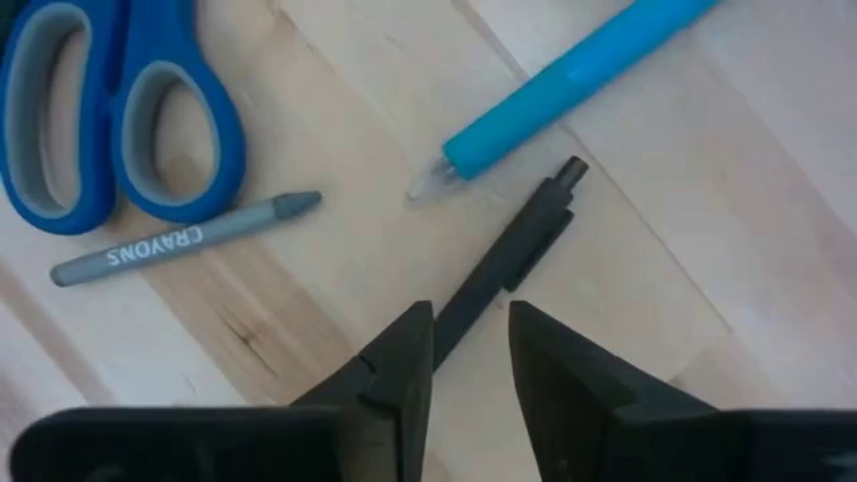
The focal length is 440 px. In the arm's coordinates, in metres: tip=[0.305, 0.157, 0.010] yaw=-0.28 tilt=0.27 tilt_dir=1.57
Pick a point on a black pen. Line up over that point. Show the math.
Black pen: pixel (516, 248)
Going straight down, the gripper lands at: (470, 300)
Error right in the picture ~ 0.012 m
Error up in the picture ~ 0.015 m
Picture right, in the arm's axes = (cos(yaw), sin(yaw)) = (cos(-0.28), sin(-0.28)) = (0.961, -0.276)
Picture up, in the arm's axes = (-sin(yaw), cos(yaw)) = (0.276, 0.961)
Move = error right * picture right + error up * picture up = 0.012 * (0.961, -0.276) + 0.015 * (0.276, 0.961) = (0.016, 0.011) m
Goal = tip + move = (0.305, 0.157) + (0.016, 0.011) = (0.321, 0.168) m
Distance to move = sqrt(0.016**2 + 0.011**2) = 0.019 m
Lined up before the move (within 0.02 m)? 0.019 < 0.02, so yes
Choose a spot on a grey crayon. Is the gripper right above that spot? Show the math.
Grey crayon: pixel (188, 241)
Going straight down, the gripper lands at: (470, 300)
Error right in the picture ~ -0.086 m
Error up in the picture ~ 0.017 m
Picture right, in the arm's axes = (cos(yaw), sin(yaw)) = (cos(-0.28), sin(-0.28)) = (0.961, -0.276)
Picture up, in the arm's axes = (-sin(yaw), cos(yaw)) = (0.276, 0.961)
Move = error right * picture right + error up * picture up = -0.086 * (0.961, -0.276) + 0.017 * (0.276, 0.961) = (-0.078, 0.040) m
Goal = tip + move = (0.305, 0.157) + (-0.078, 0.040) = (0.227, 0.197) m
Distance to move = sqrt((-0.078)**2 + 0.040**2) = 0.088 m
Lined up (within 0.02 m)? 0.088 >= 0.02, so no
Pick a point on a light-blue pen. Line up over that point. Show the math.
Light-blue pen: pixel (563, 81)
Going straight down, the gripper lands at: (470, 300)
Error right in the picture ~ 0.024 m
Error up in the picture ~ 0.061 m
Picture right, in the arm's axes = (cos(yaw), sin(yaw)) = (cos(-0.28), sin(-0.28)) = (0.961, -0.276)
Picture up, in the arm's axes = (-sin(yaw), cos(yaw)) = (0.276, 0.961)
Move = error right * picture right + error up * picture up = 0.024 * (0.961, -0.276) + 0.061 * (0.276, 0.961) = (0.040, 0.052) m
Goal = tip + move = (0.305, 0.157) + (0.040, 0.052) = (0.345, 0.209) m
Distance to move = sqrt(0.040**2 + 0.052**2) = 0.066 m
Lined up before the move (within 0.02 m)? 0.066 >= 0.02, so no
